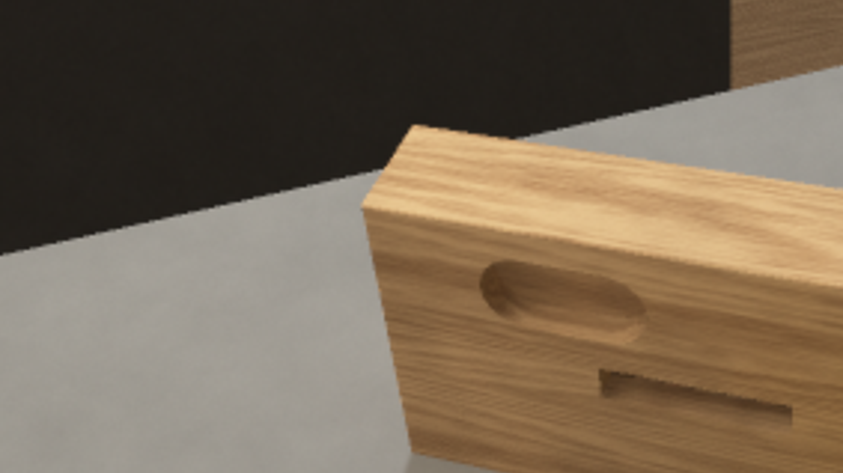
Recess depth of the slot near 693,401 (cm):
0.9 centimetres
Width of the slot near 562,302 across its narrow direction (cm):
2.3 centimetres
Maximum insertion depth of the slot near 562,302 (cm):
1.0 centimetres
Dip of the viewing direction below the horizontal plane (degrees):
40 deg
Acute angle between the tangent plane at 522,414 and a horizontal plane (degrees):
90 deg
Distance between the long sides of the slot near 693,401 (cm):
1.1 centimetres
